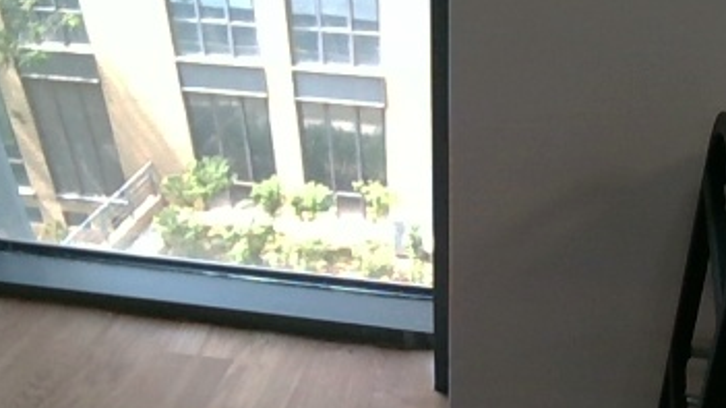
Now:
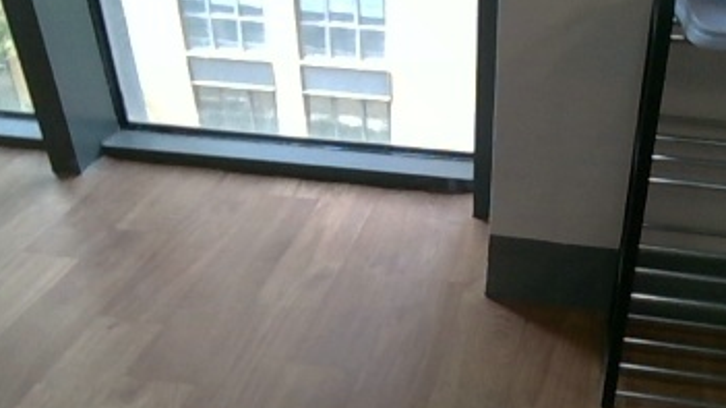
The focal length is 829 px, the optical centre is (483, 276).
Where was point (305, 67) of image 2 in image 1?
[297, 73]
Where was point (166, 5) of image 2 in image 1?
[154, 11]
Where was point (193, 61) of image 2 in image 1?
[183, 66]
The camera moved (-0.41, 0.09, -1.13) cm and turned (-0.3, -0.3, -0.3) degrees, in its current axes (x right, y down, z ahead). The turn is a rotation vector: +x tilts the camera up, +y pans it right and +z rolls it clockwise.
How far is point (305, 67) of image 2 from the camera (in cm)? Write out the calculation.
Same point in image 1: (297, 73)
Lens distortion: small
With the camera's turn undone = (297, 73) rotated by (0.3, 0.3, 0.3) degrees = (302, 68)
Disparity in x = 302 − 305 = -3 px, too small to triangulate
Depth ≈ 161.0 cm
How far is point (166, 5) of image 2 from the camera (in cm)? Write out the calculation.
Same point in image 1: (154, 11)
Lens distortion: small
With the camera's turn undone = (154, 11) rotated by (0.3, 0.3, 0.3) degrees = (160, 5)
Disparity in x = 160 − 166 = -6 px, too small to triangulate
Depth ≈ 158.9 cm
